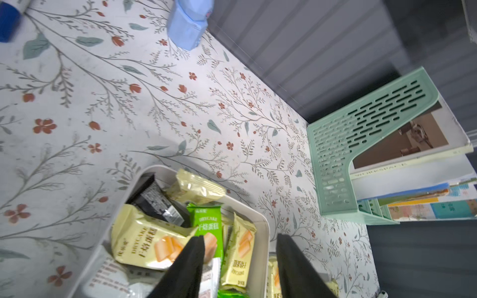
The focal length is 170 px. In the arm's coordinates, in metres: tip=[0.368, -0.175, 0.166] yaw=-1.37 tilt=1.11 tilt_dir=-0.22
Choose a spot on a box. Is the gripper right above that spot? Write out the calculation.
Box: pixel (164, 174)
Spot straight below the gripper: (167, 243)
Error right in the image ≈ -0.017 m
Error up in the image ≈ 0.068 m
Image right, in the arm's axes = (cos(yaw), sin(yaw)) = (cos(-1.37), sin(-1.37)) = (0.199, -0.980)
Image up, in the arm's axes = (-sin(yaw), cos(yaw)) = (0.980, 0.199)
Move = error right × image right + error up × image up = -0.017 × (0.199, -0.980) + 0.068 × (0.980, 0.199) = (0.063, 0.030) m
Goal = tip + move = (0.368, -0.175) + (0.063, 0.030) = (0.431, -0.145) m
Distance to move = √(0.063² + 0.030²) = 0.070 m
Lined up (within 0.02 m)? 0.070 ≥ 0.02, so no
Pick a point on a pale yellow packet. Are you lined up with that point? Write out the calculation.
Pale yellow packet: pixel (148, 241)
Spot straight below the gripper: (167, 243)
Error right in the image ≈ -0.019 m
Error up in the image ≈ 0.002 m
Image right, in the arm's axes = (cos(yaw), sin(yaw)) = (cos(-1.37), sin(-1.37)) = (0.199, -0.980)
Image up, in the arm's axes = (-sin(yaw), cos(yaw)) = (0.980, 0.199)
Move = error right × image right + error up × image up = -0.019 × (0.199, -0.980) + 0.002 × (0.980, 0.199) = (-0.002, 0.019) m
Goal = tip + move = (0.368, -0.175) + (-0.002, 0.019) = (0.366, -0.156) m
Distance to move = √((-0.002)² + 0.019²) = 0.019 m
Lined up (within 0.02 m)? 0.019 < 0.02, so yes
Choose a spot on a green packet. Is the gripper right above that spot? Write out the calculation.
Green packet: pixel (206, 216)
Spot straight below the gripper: (167, 243)
Error right in the image ≈ 0.048 m
Error up in the image ≈ 0.029 m
Image right, in the arm's axes = (cos(yaw), sin(yaw)) = (cos(-1.37), sin(-1.37)) = (0.199, -0.980)
Image up, in the arm's axes = (-sin(yaw), cos(yaw)) = (0.980, 0.199)
Move = error right × image right + error up × image up = 0.048 × (0.199, -0.980) + 0.029 × (0.980, 0.199) = (0.038, -0.041) m
Goal = tip + move = (0.368, -0.175) + (0.038, -0.041) = (0.406, -0.216) m
Distance to move = √(0.038² + (-0.041)²) = 0.056 m
Lined up (within 0.02 m)? 0.056 ≥ 0.02, so no
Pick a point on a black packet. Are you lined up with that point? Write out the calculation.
Black packet: pixel (149, 199)
Spot straight below the gripper: (167, 243)
Error right in the image ≈ -0.024 m
Error up in the image ≈ 0.042 m
Image right, in the arm's axes = (cos(yaw), sin(yaw)) = (cos(-1.37), sin(-1.37)) = (0.199, -0.980)
Image up, in the arm's axes = (-sin(yaw), cos(yaw)) = (0.980, 0.199)
Move = error right × image right + error up × image up = -0.024 × (0.199, -0.980) + 0.042 × (0.980, 0.199) = (0.036, 0.032) m
Goal = tip + move = (0.368, -0.175) + (0.036, 0.032) = (0.404, -0.143) m
Distance to move = √(0.036² + 0.032²) = 0.048 m
Lined up (within 0.02 m)? 0.048 ≥ 0.02, so no
